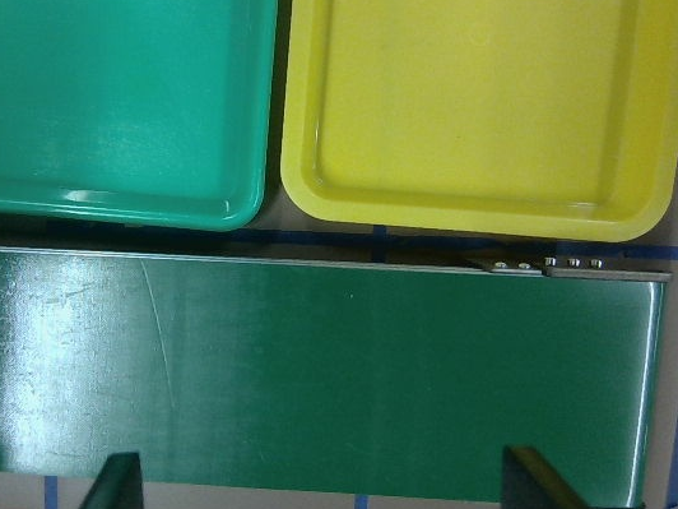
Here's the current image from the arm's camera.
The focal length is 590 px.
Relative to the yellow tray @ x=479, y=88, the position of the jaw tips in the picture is lower.
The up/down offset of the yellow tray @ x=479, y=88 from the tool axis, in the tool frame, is 141 mm up.
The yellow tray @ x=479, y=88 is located 337 mm from the end effector's fingertips.
